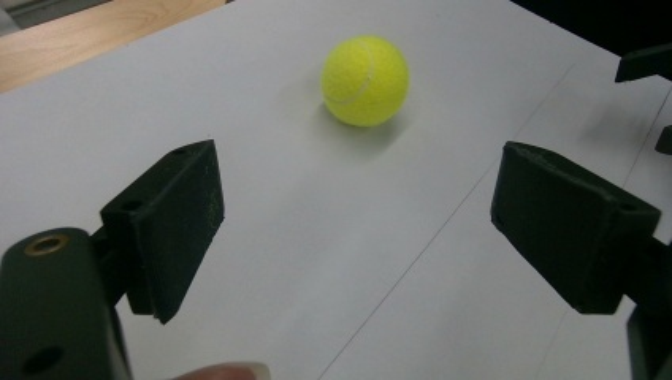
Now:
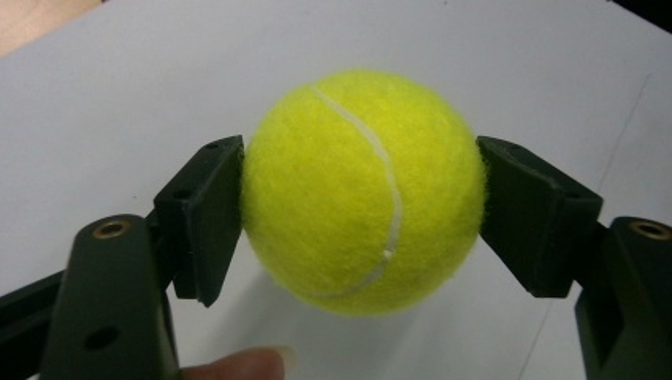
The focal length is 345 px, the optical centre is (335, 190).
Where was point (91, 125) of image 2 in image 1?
[227, 55]
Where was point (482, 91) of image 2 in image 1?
[458, 61]
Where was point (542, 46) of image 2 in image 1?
[502, 43]
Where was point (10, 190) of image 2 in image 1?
[187, 78]
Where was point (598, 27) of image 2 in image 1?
[542, 37]
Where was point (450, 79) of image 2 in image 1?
[438, 54]
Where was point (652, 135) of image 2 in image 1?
[571, 95]
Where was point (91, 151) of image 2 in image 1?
[227, 66]
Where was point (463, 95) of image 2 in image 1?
[445, 62]
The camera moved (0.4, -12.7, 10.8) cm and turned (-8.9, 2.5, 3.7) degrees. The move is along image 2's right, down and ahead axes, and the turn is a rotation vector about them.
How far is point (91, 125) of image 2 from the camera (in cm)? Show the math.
Match in image 1: (227, 55)
Lens distortion: small
Corrected for the turn = (227, 55) rotated by (8.9, -2.5, -3.7) degrees = (190, -5)
Shift in y = -5 - 125 = -130 px
Pixels from centre = -5 - 190 = -195 px
Depth = (focal length × move down - pixels from centre × move ahead) / shift = (345 × (-12.7) - (-195) × 10.8) / (-130) = (-4381.5 - (-2106)) / (-130) = -2275.5 / (-130) = 17.5 cm
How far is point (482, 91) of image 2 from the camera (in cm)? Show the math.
Match in image 1: (458, 61)
Lens distortion: small
Corrected for the turn = (458, 61) rotated by (8.9, -2.5, -3.7) degrees = (439, -10)
Shift in y = -10 - 91 = -101 px
Pixels from centre = -10 - 190 = -200 px
Depth = (focal length × move down - pixels from centre × move ahead) / shift = (345 × (-12.7) - (-200) × 10.8) / (-101) = (-4381.5 - (-2160)) / (-101) = -2221.5 / (-101) = 22.0 cm
